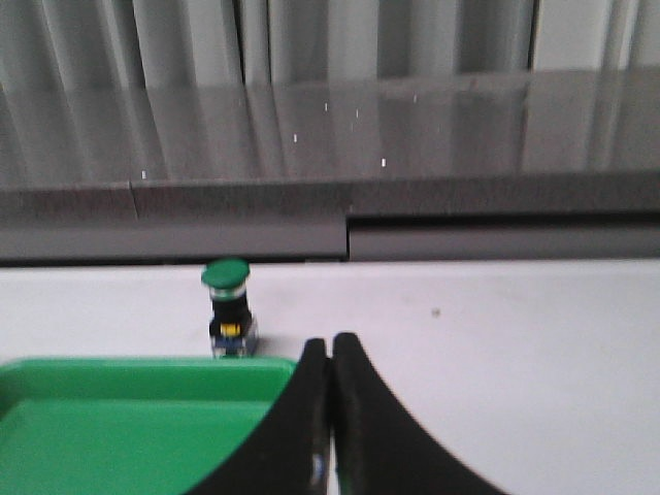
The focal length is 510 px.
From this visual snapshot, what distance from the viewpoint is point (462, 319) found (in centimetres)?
45.5

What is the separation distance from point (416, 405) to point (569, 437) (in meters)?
0.100

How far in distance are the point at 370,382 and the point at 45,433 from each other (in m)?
0.358

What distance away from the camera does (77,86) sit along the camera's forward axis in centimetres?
107.1

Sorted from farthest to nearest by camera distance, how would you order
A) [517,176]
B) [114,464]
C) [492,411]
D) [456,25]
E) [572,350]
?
[456,25] > [517,176] > [572,350] > [492,411] > [114,464]

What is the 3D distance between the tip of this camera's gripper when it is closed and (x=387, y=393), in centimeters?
3.2

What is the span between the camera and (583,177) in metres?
0.487

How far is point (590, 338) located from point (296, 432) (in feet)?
1.361

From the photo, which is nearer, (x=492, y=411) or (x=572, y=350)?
(x=492, y=411)

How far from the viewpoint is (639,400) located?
0.358m

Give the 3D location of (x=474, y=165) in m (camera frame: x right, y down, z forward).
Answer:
(0.153, -0.072, 0.525)

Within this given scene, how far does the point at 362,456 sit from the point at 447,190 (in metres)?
0.456

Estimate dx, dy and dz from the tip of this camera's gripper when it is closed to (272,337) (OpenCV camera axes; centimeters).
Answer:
(-5.1, 5.8, 33.3)

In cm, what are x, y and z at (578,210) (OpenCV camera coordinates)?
(24.7, -2.4, 50.4)

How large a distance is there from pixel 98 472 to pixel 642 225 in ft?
1.752

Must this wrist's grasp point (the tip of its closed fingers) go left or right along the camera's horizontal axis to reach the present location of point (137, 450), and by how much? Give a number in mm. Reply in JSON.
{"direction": "left", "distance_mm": 129}

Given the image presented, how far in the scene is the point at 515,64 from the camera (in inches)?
42.16

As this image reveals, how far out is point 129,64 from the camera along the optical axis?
1063 millimetres

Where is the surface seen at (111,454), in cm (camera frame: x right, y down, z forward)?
(-14.3, 14.5, 34.1)

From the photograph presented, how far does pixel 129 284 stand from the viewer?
1.808ft

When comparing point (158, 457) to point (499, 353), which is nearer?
point (158, 457)

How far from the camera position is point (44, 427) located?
36.5 centimetres

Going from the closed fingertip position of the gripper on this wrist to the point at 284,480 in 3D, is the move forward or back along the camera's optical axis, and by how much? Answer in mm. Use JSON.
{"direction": "back", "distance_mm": 53}

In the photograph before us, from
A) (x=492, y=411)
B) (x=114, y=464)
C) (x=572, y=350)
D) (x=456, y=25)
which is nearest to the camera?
(x=114, y=464)

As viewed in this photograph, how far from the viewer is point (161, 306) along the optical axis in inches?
19.88

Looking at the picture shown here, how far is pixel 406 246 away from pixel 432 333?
5.36 inches

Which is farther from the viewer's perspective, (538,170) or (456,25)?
(456,25)
